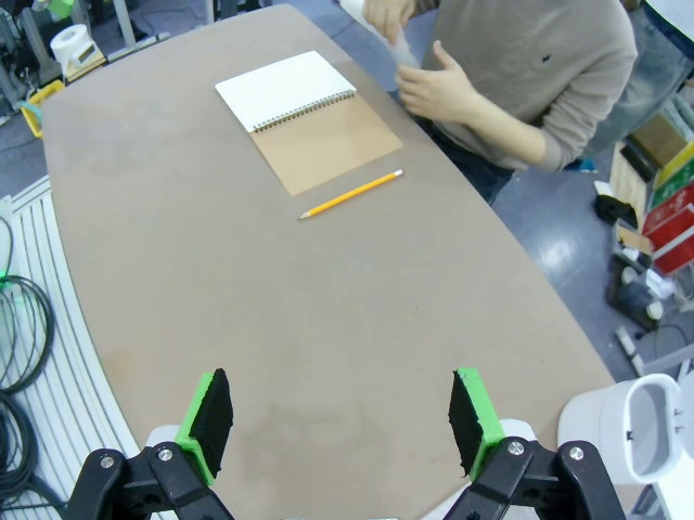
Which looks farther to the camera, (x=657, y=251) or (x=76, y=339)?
(x=657, y=251)

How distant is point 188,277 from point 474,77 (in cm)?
60.1

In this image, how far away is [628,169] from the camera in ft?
6.544

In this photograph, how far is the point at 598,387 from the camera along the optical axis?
490 mm

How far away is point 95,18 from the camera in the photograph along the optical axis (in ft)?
6.433

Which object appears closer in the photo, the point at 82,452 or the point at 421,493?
the point at 421,493

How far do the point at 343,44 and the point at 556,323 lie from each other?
204.1 centimetres

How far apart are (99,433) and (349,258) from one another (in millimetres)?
488

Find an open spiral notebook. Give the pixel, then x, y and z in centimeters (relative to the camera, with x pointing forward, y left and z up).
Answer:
(309,117), at (61.7, 6.2, 25.0)

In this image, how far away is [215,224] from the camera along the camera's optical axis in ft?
1.705

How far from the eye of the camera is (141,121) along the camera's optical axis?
1.900 feet

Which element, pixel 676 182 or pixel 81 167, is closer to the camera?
pixel 81 167

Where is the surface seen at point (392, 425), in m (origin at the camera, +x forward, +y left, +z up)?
(0.444, -0.053, -0.186)

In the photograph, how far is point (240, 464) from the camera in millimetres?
404

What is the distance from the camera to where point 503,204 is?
1741 mm

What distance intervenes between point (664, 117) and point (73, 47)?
3342 mm

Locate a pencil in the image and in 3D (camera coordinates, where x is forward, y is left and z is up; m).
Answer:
(349, 193), at (0.560, -0.004, 0.109)

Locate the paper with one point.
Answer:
[400,44]

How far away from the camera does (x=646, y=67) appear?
1.188 metres

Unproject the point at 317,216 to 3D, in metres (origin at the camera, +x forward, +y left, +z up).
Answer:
(0.544, 0.042, 0.074)
